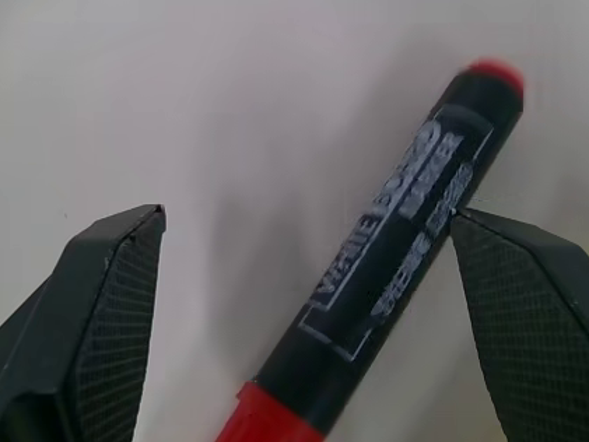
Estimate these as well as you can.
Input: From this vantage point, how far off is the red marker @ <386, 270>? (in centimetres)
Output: 11.9
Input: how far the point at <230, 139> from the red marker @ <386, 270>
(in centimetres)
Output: 5.0
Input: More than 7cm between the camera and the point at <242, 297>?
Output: yes
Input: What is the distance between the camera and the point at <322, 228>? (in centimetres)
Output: 13.7
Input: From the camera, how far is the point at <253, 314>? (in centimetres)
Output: 13.0
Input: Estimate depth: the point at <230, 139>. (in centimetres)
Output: 13.7
